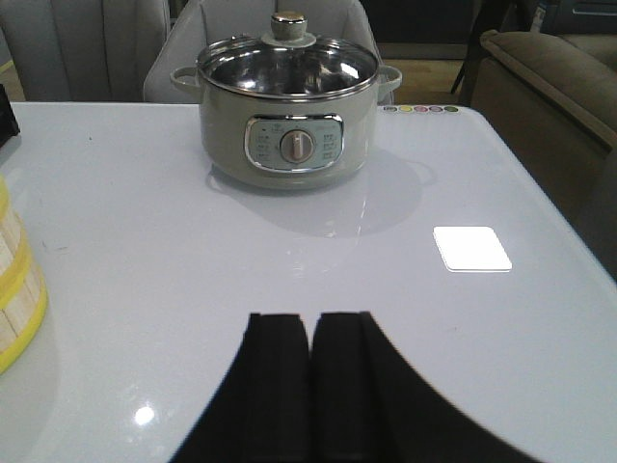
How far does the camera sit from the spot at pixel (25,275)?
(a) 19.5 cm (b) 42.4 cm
b
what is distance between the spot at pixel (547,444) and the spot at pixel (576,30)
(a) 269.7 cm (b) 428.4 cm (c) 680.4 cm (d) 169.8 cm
d
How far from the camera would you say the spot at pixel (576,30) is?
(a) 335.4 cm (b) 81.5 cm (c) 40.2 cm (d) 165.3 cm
d
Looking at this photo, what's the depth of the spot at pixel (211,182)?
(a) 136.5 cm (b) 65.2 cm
b
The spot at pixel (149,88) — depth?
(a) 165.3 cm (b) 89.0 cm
b
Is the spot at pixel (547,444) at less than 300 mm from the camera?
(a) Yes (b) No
b
